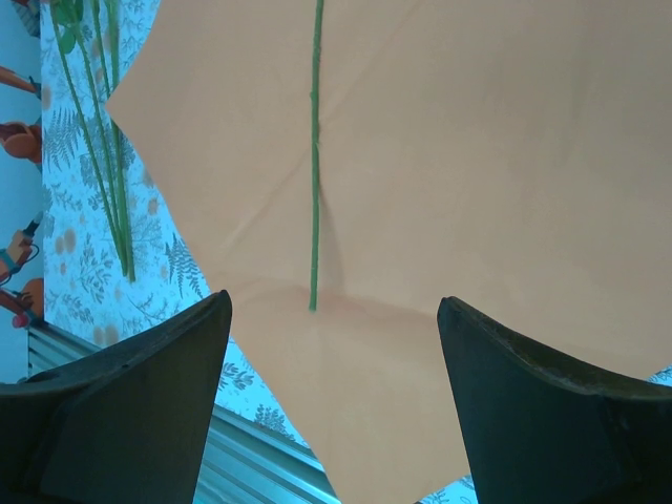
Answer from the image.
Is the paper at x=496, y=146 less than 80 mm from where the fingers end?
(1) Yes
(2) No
2
